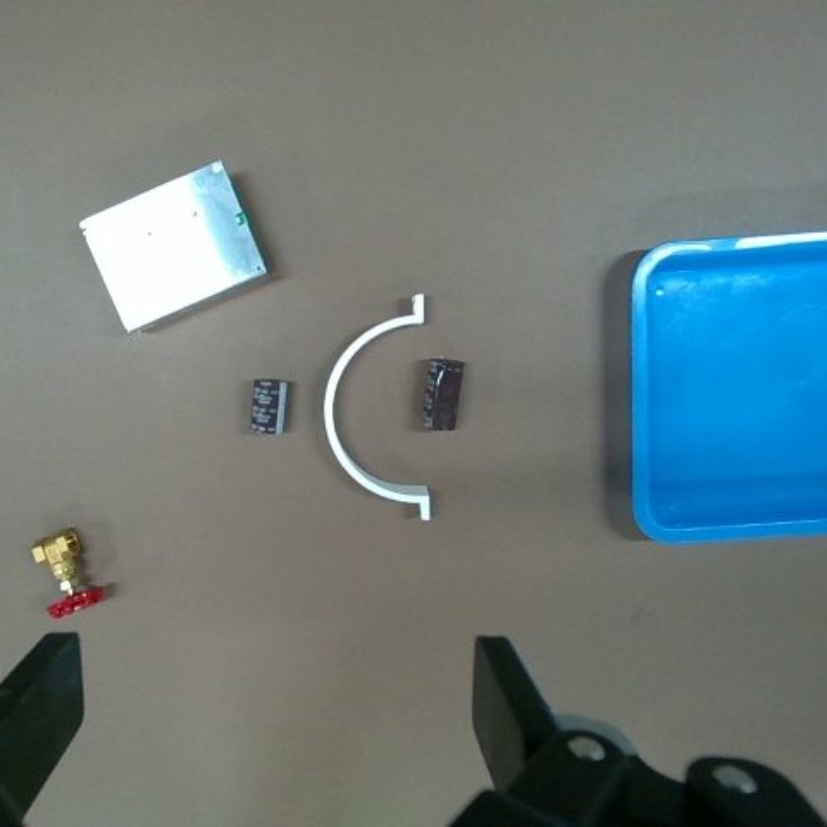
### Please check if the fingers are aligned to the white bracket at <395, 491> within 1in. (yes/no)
no

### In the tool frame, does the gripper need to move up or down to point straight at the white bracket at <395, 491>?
down

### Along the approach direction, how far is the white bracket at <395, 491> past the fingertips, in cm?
43.3

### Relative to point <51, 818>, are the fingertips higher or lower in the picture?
higher

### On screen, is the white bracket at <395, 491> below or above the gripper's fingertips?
above

